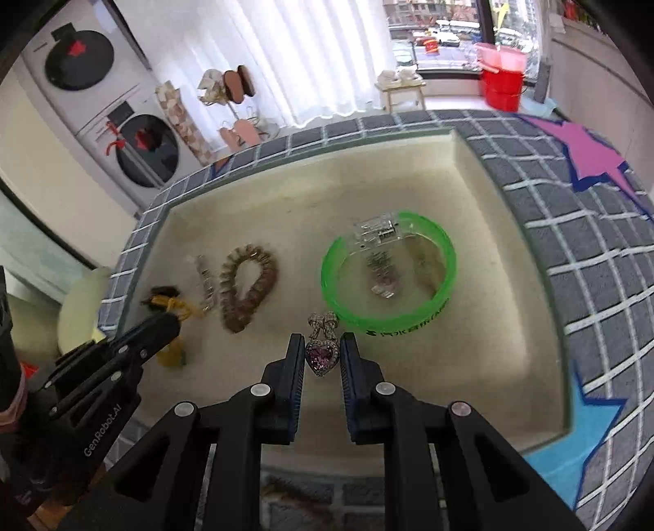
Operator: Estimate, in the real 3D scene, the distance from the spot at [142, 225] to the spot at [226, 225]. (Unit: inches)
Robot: roughly 8.4 in
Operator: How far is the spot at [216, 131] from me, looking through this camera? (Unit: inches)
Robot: roughly 61.7 in
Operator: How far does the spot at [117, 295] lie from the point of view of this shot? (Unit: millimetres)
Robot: roughly 248 mm
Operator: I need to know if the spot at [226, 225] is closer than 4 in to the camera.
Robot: no
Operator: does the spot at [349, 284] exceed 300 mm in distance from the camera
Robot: no
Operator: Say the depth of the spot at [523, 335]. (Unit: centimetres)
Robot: roughly 10.1 cm
